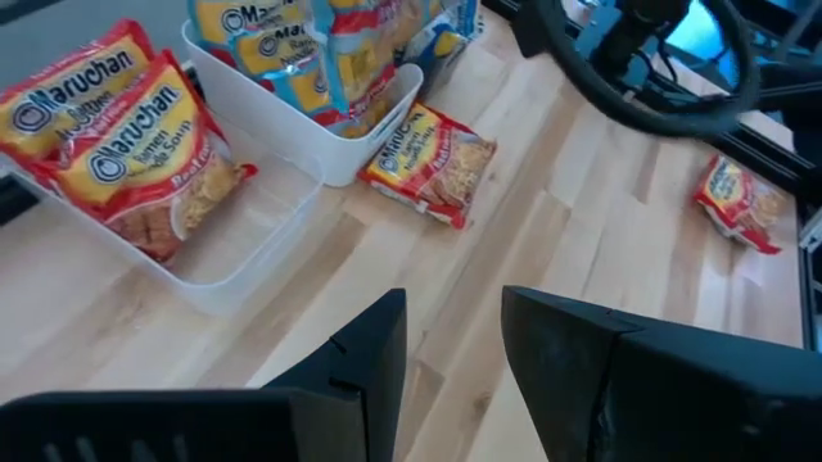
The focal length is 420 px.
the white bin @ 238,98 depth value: 37.9 cm
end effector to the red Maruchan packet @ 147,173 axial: 19.8 cm
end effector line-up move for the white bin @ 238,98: 17.3 cm left; 4.5 cm up
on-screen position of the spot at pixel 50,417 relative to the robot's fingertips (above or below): below
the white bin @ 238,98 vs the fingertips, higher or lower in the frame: higher
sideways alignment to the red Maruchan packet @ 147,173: 20.5 cm left
